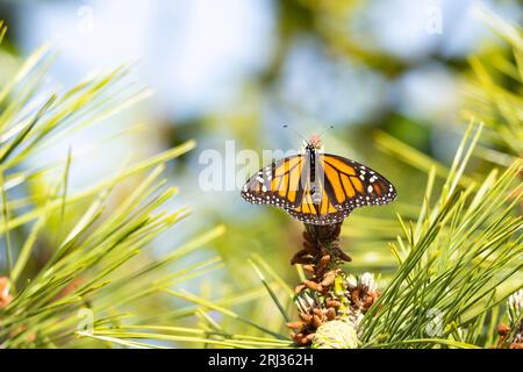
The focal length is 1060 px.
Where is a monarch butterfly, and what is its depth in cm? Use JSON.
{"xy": [317, 186], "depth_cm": 70.8}
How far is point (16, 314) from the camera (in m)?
0.518
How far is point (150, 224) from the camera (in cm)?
53.2
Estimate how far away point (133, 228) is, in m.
0.522
